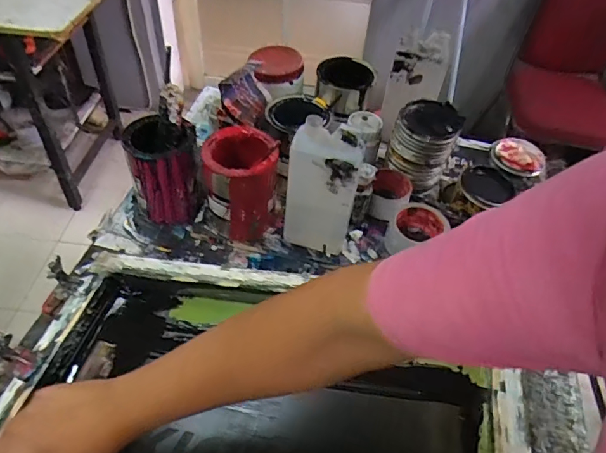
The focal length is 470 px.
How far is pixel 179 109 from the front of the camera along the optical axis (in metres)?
0.721

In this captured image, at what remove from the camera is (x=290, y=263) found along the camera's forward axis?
753 millimetres

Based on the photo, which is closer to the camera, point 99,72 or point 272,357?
point 272,357

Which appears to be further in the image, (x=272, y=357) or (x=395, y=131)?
(x=395, y=131)

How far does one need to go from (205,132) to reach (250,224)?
312 millimetres

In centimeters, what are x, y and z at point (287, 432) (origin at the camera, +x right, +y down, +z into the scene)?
(-1.7, 22.4, 50.6)

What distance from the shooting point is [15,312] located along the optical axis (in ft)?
5.301

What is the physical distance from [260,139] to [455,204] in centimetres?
38.1

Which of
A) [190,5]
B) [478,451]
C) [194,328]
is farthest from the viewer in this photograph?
[190,5]

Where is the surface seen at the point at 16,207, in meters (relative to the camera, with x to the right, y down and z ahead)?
(-1.233, -0.080, 1.999)

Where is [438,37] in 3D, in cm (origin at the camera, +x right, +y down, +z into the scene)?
(23.4, -32.8, 80.3)

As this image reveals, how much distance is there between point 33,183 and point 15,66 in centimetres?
64.0

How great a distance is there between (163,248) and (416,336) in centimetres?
53.0

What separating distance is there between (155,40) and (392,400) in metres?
2.086

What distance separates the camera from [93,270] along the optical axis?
0.655 m

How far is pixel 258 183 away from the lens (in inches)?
26.27

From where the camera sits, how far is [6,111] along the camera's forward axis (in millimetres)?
1900

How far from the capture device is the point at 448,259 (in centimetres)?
29.1

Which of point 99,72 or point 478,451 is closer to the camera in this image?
point 478,451

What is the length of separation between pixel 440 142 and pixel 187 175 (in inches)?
16.39

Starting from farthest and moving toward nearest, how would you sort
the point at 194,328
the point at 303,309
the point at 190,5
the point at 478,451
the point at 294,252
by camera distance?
the point at 190,5
the point at 294,252
the point at 194,328
the point at 478,451
the point at 303,309

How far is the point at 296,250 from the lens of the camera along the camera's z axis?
2.474 ft

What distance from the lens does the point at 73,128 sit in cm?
180.4
